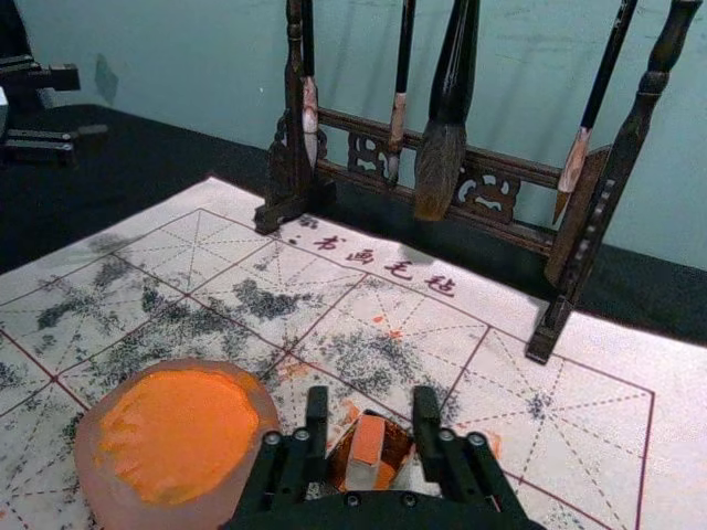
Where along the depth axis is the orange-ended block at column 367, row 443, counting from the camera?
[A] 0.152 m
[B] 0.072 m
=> [A]
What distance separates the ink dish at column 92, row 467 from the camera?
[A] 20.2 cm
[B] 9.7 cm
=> [A]
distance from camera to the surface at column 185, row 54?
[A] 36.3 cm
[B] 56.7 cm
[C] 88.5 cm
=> [B]
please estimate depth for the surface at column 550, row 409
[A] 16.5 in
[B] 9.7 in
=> [B]
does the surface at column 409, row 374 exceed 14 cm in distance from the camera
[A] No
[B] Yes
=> [B]
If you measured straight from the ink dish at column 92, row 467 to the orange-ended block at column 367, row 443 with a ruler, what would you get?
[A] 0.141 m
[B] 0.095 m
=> [A]
